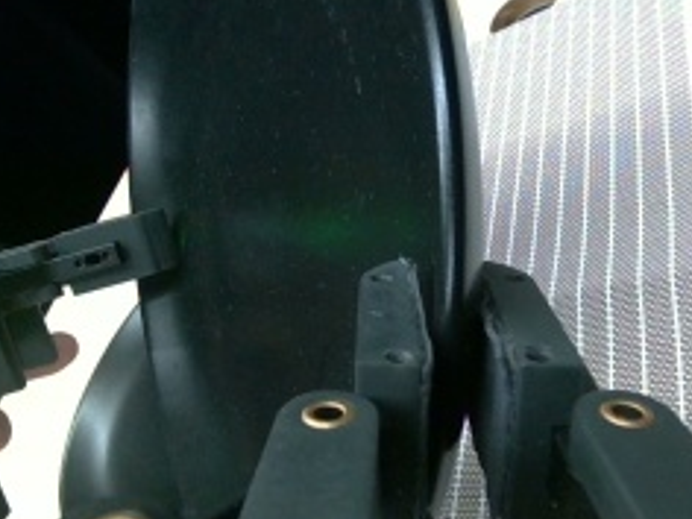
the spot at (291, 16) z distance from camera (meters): 0.176
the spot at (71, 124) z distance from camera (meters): 1.654
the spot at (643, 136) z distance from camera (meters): 0.294
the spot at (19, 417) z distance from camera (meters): 0.599
